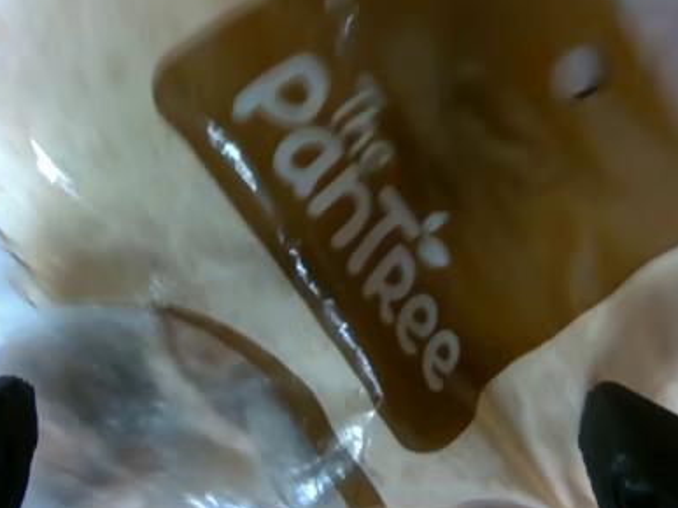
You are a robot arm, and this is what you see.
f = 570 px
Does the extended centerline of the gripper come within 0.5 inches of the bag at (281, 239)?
Nope
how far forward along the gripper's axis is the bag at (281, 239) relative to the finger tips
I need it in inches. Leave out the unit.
0.7
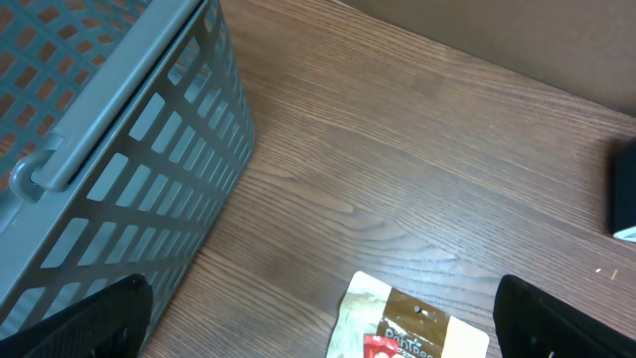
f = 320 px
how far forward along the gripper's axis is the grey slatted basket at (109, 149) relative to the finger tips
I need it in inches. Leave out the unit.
2.7
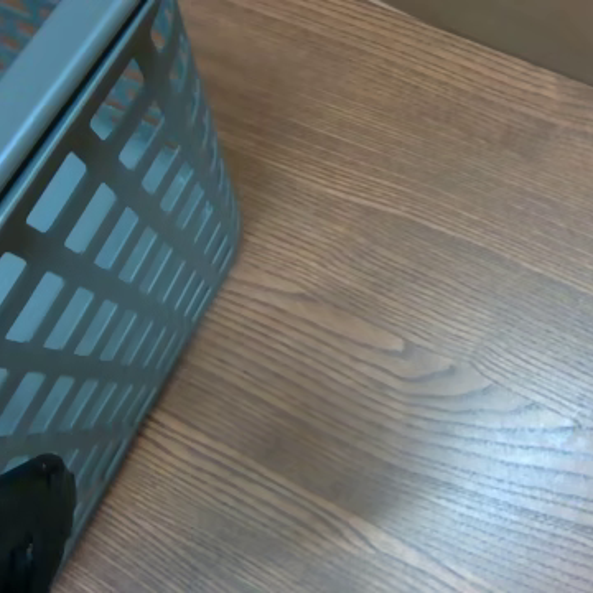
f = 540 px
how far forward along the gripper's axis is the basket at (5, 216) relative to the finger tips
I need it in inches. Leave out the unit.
2.3
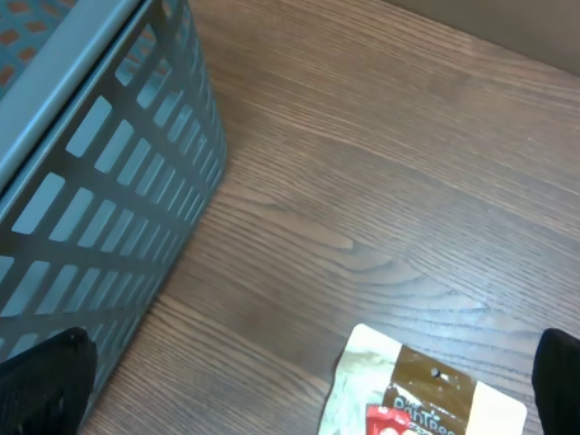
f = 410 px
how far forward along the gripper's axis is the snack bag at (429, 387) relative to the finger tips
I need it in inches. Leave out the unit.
6.9
